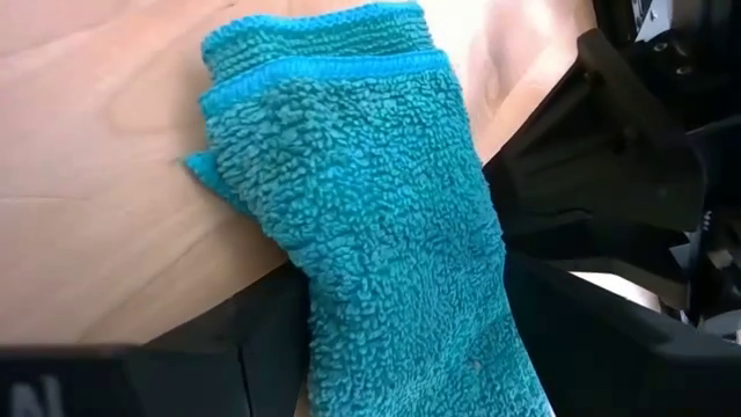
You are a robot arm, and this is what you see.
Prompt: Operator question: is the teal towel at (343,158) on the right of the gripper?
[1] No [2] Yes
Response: 1

